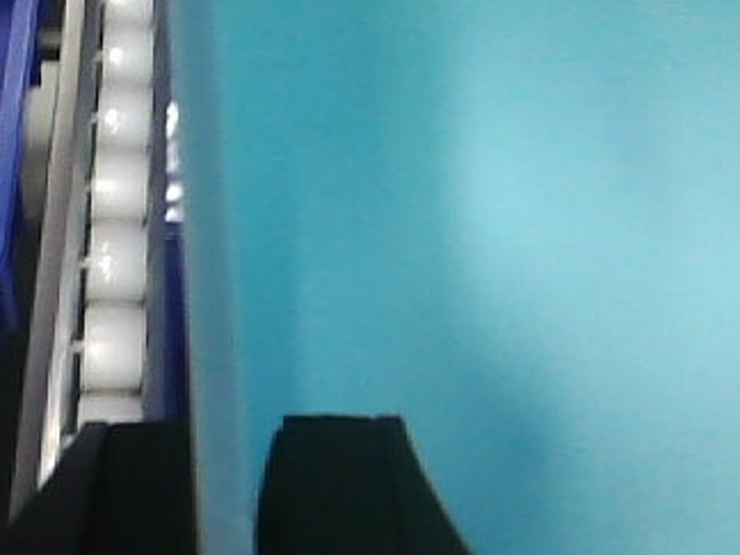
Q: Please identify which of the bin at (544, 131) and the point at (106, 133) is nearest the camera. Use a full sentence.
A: Between the bin at (544, 131) and the point at (106, 133), the one that comes first in depth is the bin at (544, 131).
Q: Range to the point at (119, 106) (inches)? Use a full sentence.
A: From the viewpoint of this photo, the point at (119, 106) is 19.7in away.
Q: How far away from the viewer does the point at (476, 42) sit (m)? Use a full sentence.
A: From the viewpoint of this photo, the point at (476, 42) is 0.225m away.
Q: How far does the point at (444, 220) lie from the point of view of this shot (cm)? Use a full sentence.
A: The range from the camera to the point at (444, 220) is 22.3cm.
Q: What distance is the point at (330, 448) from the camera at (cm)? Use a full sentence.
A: The camera sees the point at (330, 448) at a depth of 10.7cm.
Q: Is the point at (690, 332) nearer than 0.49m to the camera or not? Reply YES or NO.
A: YES
